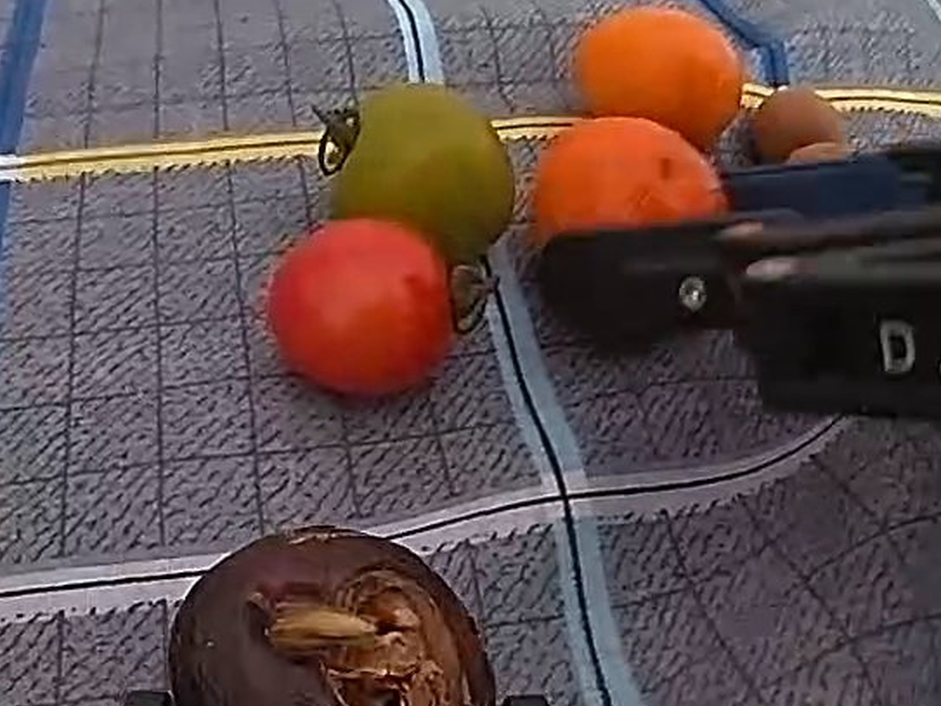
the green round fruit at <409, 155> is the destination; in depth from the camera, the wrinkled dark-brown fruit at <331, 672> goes farther
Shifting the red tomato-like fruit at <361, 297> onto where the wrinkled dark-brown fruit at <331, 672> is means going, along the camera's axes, 4 mm to the left, 48 mm down and 66 mm back.
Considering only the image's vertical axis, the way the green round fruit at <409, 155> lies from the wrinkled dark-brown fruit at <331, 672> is up.
